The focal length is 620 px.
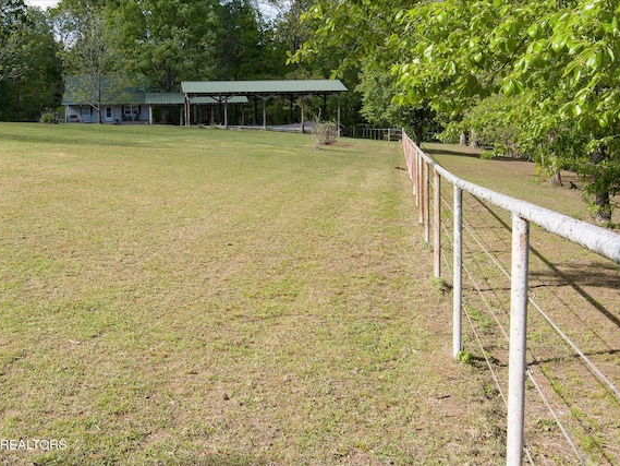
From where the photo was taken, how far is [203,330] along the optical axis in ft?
16.8

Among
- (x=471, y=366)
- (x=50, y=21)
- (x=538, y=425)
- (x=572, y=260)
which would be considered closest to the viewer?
(x=538, y=425)

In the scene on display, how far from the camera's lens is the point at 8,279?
6207 millimetres

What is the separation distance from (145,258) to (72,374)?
332cm

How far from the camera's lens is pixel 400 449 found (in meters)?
3.35

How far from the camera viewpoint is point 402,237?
30.6ft

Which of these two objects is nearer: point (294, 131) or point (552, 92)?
point (552, 92)

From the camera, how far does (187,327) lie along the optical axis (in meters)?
5.15

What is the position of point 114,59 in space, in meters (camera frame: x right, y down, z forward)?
(-17.60, -15.64, 56.21)

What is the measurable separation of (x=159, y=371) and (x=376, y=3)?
5.03 m

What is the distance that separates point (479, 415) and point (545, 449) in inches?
18.4

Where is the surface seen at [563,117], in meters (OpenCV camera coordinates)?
(2.54, -1.15, 6.17)

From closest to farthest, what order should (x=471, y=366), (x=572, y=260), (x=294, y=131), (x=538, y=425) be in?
(x=538, y=425)
(x=471, y=366)
(x=572, y=260)
(x=294, y=131)

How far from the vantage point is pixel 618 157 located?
10.1 metres

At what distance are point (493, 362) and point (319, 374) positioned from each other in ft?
4.28

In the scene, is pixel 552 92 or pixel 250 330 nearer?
pixel 250 330

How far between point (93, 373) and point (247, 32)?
244ft

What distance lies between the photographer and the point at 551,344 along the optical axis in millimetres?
4997

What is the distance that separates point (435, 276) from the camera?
22.1 ft

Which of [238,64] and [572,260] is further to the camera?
[238,64]

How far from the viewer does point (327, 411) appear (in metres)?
3.77

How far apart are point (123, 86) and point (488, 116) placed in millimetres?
49623

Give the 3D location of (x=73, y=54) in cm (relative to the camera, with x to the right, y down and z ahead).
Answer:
(-2095, -1584, 5524)
